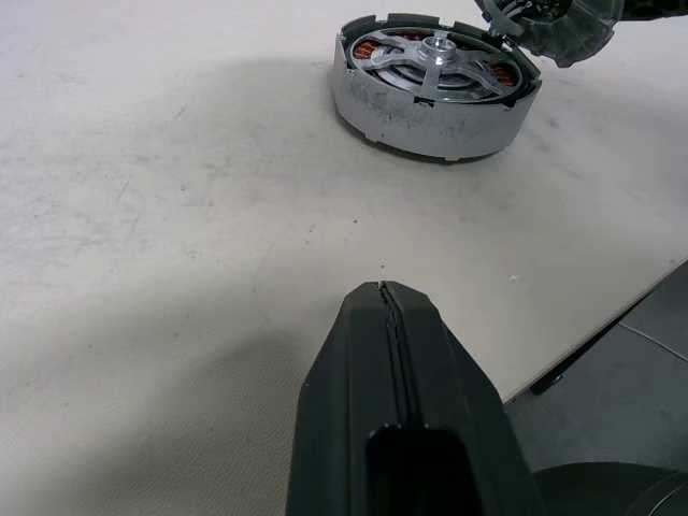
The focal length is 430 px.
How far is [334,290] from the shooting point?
13.4 cm

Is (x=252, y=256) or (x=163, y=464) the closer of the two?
(x=163, y=464)

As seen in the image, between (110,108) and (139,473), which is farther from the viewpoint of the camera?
(110,108)

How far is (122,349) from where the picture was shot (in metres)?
0.113

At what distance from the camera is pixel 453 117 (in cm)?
17.2

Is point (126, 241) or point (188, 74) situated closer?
point (126, 241)

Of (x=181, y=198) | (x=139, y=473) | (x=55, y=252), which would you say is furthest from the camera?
(x=181, y=198)

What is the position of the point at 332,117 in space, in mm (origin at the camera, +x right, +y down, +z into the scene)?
(-4, -68, 201)

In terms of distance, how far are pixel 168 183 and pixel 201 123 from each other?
4.2cm

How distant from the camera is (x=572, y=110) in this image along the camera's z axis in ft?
0.776

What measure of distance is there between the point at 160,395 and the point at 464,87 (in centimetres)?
17.2

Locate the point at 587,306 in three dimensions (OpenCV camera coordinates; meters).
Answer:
(0.084, 0.016, 0.143)

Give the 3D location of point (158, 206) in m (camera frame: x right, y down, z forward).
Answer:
(-0.065, -0.019, 0.151)

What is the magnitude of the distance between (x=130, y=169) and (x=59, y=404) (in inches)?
3.69

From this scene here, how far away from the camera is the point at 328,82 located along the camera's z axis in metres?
0.223

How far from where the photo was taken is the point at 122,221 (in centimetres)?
14.4

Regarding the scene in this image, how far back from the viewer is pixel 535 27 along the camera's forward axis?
0.185m

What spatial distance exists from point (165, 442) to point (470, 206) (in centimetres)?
13.5

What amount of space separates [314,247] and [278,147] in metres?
0.059

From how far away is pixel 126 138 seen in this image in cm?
17.4

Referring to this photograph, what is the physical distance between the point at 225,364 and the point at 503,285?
0.309 feet

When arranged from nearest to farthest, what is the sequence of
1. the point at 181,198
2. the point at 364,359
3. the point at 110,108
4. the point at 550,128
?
the point at 364,359 < the point at 181,198 < the point at 110,108 < the point at 550,128

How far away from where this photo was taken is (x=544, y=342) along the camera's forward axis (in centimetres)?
13.1
